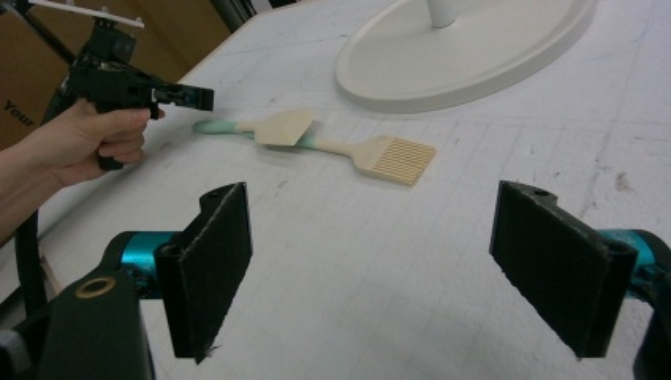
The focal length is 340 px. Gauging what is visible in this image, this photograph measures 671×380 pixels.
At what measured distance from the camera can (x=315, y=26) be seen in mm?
471

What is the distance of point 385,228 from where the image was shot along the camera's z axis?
0.19 metres

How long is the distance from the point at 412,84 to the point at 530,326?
17.8 cm

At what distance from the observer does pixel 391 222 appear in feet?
0.62

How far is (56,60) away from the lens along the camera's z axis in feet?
5.21

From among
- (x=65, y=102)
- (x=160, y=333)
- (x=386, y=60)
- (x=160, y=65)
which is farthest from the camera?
(x=160, y=65)

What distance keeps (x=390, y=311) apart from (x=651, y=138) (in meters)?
0.14

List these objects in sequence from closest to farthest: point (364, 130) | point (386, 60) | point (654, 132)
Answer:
point (654, 132), point (364, 130), point (386, 60)

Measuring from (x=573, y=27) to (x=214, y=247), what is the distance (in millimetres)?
254

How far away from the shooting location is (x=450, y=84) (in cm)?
23.0

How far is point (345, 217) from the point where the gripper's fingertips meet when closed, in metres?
0.10

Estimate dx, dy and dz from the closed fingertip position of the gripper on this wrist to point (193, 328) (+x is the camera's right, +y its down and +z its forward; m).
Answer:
(-0.038, 0.020, -0.043)

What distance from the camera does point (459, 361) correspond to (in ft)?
0.42

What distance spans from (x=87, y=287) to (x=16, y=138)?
2067mm

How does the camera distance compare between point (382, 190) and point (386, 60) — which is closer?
point (382, 190)

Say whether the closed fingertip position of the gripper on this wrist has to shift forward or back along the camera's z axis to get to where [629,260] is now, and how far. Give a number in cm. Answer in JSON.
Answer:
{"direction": "back", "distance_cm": 5.0}

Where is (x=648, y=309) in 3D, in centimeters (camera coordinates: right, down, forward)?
(10.4, 4.0, 11.4)

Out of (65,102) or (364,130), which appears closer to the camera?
(364,130)

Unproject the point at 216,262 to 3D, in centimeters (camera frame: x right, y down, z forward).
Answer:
(-2.8, 1.7, 8.0)

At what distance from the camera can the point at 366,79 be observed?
28.4cm

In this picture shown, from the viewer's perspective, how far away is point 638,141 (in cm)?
15.6

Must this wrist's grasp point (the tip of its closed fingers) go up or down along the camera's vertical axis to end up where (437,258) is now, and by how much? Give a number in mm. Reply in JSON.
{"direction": "down", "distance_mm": 24}

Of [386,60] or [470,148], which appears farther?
[386,60]

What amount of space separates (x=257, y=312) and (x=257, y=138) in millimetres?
158

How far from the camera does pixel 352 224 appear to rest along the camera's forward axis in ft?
0.66

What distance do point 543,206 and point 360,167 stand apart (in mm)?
145

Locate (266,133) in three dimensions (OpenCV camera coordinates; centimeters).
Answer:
(-5.8, -4.8, 29.3)
